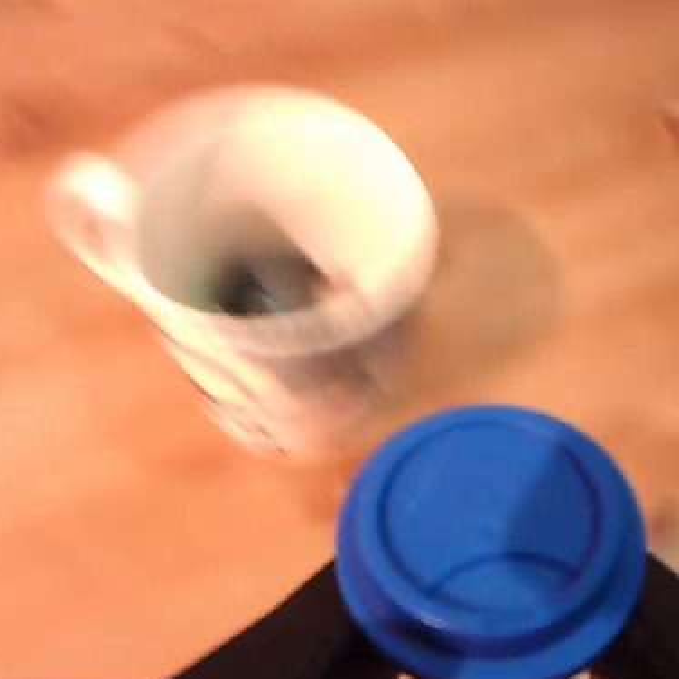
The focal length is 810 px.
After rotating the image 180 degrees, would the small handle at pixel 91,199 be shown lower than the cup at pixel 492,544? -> yes
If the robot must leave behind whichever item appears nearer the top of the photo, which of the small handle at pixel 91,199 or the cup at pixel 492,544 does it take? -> the cup
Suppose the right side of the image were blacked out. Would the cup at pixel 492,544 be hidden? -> yes
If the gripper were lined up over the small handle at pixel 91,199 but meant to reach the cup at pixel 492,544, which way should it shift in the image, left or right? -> right
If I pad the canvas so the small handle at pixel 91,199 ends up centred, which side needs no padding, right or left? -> right
